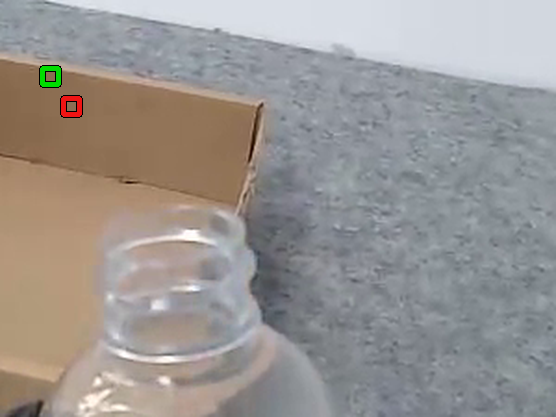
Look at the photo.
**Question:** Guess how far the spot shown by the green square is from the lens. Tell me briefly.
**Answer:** Around 0.367 m.

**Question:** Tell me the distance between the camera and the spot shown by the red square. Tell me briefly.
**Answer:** 0.375 m or so.

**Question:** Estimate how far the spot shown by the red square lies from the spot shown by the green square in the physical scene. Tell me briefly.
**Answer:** Close to 0.016 m.

